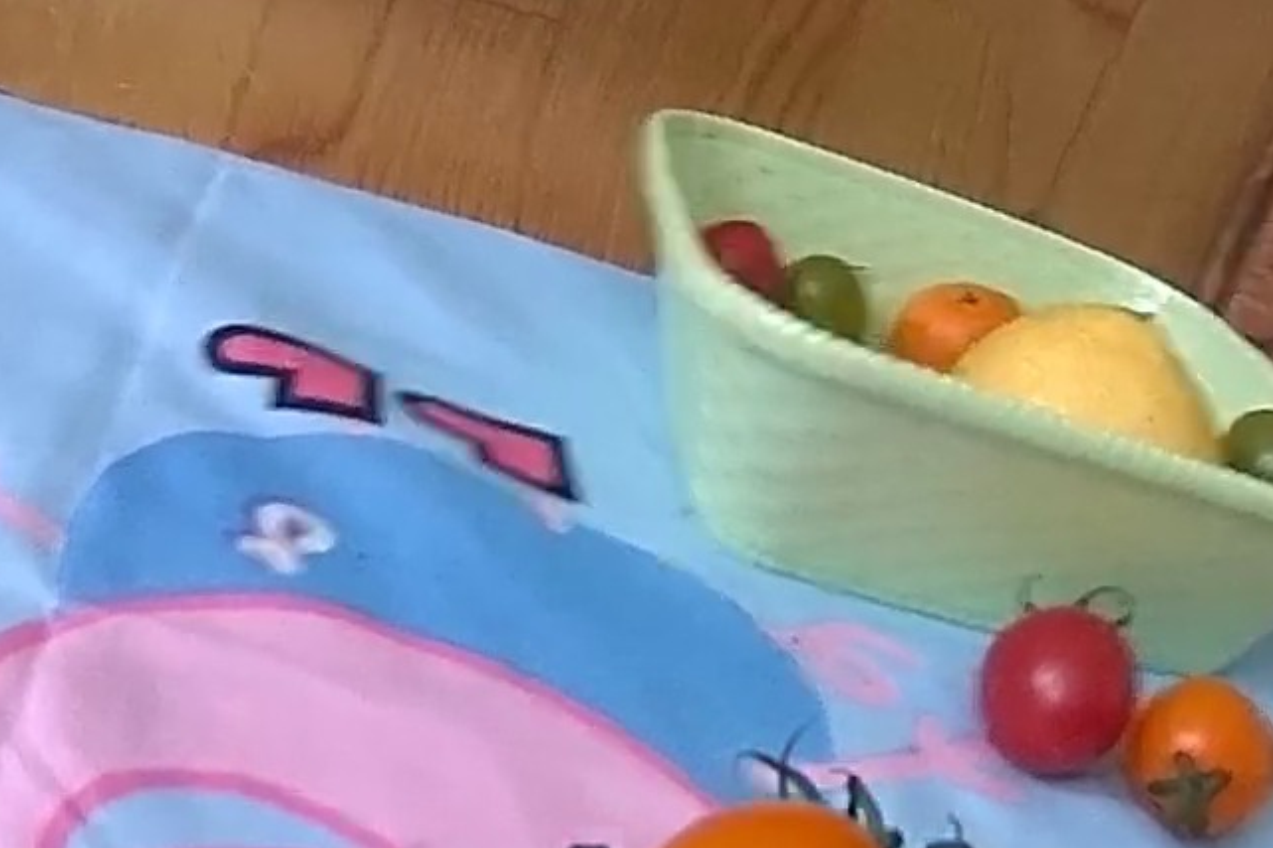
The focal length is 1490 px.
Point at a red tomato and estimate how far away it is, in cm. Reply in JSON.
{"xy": [1055, 692], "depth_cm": 25.3}
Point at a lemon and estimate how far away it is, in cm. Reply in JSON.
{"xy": [1101, 368], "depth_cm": 29.8}
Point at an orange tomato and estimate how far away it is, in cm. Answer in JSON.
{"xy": [1200, 753], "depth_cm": 25.5}
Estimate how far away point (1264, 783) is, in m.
0.262
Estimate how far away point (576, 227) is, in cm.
43.6
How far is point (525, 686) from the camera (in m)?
0.230
